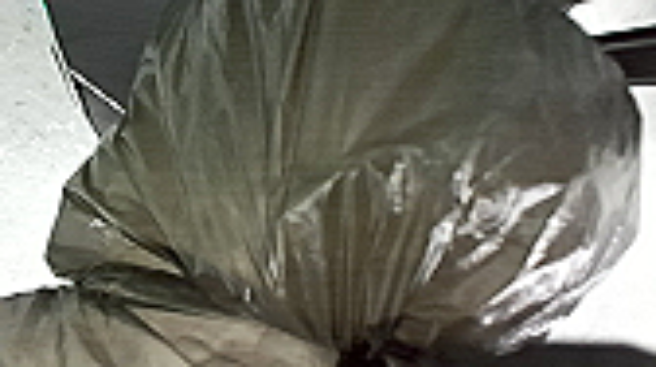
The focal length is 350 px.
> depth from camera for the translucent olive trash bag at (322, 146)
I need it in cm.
12.7 cm
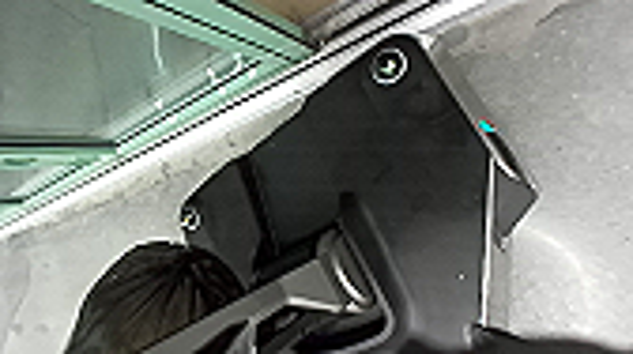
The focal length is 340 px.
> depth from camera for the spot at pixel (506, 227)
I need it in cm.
45.7 cm
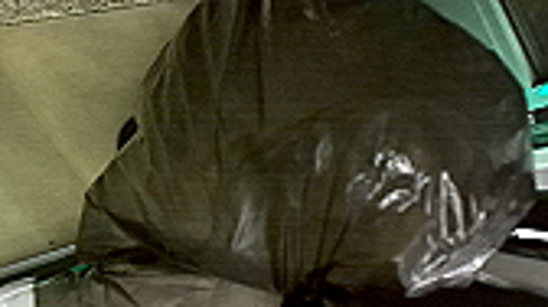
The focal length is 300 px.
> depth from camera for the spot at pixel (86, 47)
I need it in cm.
70.6 cm
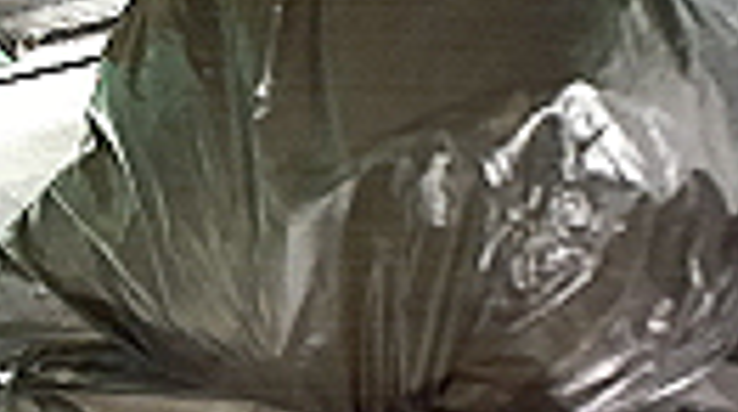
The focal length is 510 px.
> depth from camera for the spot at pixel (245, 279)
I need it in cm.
14.0 cm
